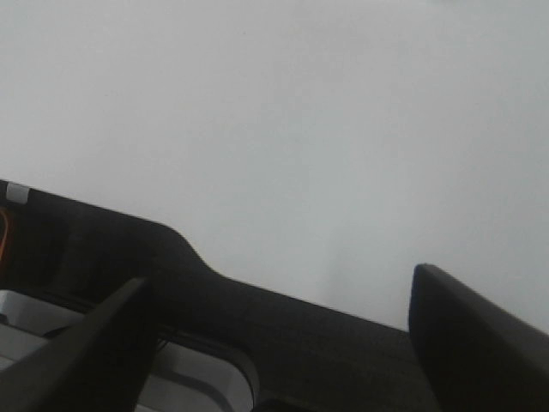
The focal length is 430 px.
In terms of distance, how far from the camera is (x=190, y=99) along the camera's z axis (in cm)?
34.2

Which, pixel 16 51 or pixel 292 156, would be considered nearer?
pixel 292 156

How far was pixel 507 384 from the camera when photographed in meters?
0.07

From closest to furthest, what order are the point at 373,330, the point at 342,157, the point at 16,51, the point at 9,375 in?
the point at 9,375 → the point at 373,330 → the point at 342,157 → the point at 16,51

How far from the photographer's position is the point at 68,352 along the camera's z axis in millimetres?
80

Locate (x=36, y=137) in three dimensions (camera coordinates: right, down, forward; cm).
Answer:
(-19.0, -4.2, 34.5)

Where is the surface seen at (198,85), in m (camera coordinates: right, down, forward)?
(-0.061, -0.084, 0.344)

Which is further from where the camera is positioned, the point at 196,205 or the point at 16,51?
the point at 16,51

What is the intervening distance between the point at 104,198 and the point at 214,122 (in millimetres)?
102

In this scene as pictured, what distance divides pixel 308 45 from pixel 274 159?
97mm

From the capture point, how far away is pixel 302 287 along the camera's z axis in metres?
0.30

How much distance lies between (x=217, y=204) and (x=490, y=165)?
20.2 centimetres

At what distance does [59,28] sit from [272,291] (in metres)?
0.28

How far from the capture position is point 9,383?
0.07 meters

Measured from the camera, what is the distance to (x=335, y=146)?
1.066 ft

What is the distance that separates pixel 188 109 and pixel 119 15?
10.4cm

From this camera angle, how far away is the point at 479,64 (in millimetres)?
329

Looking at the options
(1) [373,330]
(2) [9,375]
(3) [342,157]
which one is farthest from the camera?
(3) [342,157]

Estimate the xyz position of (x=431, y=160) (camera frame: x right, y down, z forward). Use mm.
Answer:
(115, -22, 317)

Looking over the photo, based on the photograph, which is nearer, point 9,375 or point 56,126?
point 9,375

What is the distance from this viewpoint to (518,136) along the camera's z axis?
31.6cm

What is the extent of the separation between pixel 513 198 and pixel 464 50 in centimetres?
11.9

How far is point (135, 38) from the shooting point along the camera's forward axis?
356mm
